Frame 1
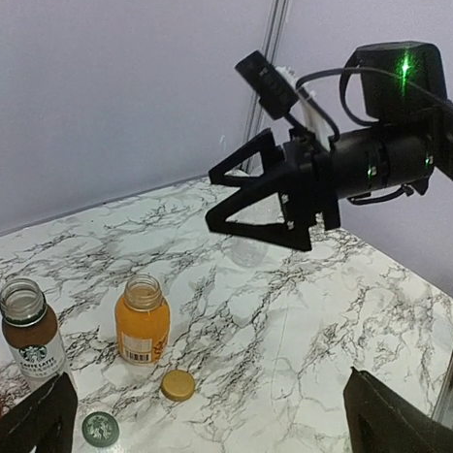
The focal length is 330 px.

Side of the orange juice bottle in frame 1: left.
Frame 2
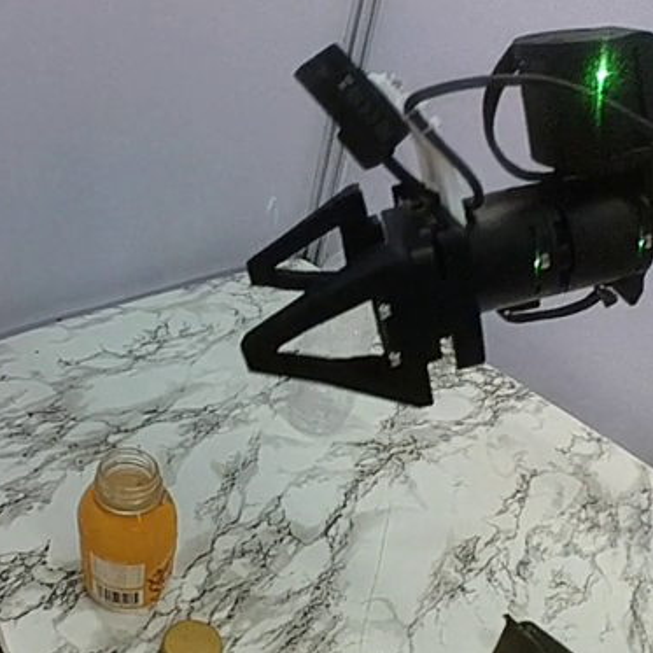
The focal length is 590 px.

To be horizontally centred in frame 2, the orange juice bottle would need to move right.
